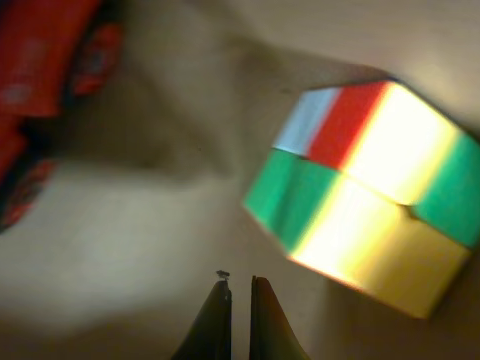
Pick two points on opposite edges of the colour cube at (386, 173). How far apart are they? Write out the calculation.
Actual span ≈ 4.9 cm
Opposite edges: (324, 273), (429, 106)
Apparent span = √((429 − 324)² + (273 − 106)²) = 197 px
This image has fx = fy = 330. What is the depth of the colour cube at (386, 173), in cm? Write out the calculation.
Distance from the camera = focal length × actual span / apparent span = 330 × 4.9 / 197 = 8.2 cm
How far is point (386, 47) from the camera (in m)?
0.067
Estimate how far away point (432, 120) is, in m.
0.079
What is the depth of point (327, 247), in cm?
8.1
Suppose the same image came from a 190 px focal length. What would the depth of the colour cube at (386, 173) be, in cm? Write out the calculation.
Distance from the camera = focal length × actual span / apparent span = 190 × 4.9 / 197 = 4.7 cm
